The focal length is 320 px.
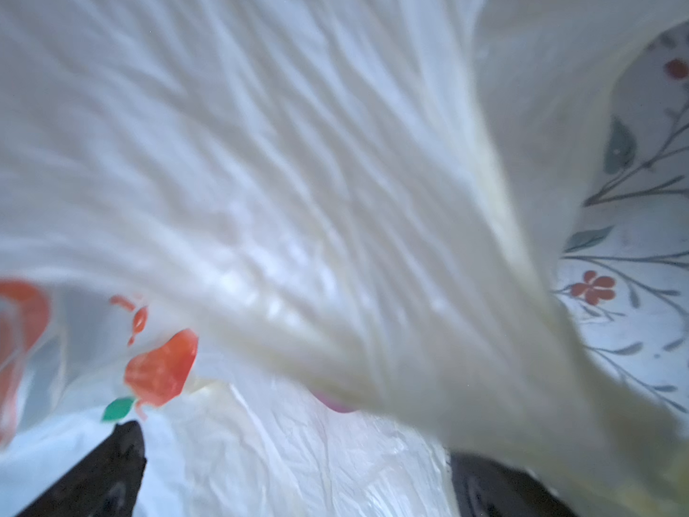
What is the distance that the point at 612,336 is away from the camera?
0.558 feet

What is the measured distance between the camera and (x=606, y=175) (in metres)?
0.176

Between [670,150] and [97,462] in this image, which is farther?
[670,150]

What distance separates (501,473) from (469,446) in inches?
0.55

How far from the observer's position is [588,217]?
0.179 meters

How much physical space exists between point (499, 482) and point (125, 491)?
90 mm

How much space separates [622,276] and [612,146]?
0.059 meters

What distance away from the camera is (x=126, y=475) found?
7.2 centimetres

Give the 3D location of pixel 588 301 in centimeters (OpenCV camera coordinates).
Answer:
(11.8, 2.0, 17.6)

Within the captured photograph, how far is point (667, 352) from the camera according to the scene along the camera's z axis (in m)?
0.160

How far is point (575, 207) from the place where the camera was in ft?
0.596

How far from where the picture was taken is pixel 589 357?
0.567 feet

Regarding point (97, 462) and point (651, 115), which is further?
point (651, 115)

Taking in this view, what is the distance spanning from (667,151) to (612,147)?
1.8 cm

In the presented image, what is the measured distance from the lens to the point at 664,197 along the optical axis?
16.4 cm

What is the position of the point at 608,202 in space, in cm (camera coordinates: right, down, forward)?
(12.6, -2.6, 17.5)

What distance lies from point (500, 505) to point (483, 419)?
8.9 cm

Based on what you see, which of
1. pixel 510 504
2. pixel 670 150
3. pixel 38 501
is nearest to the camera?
pixel 38 501

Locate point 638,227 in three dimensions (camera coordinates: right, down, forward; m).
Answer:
(0.133, -0.013, 0.168)

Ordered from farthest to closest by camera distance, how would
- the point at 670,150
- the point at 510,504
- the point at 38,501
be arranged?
the point at 670,150 → the point at 510,504 → the point at 38,501

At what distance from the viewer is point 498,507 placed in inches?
3.28

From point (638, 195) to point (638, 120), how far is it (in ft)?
0.108
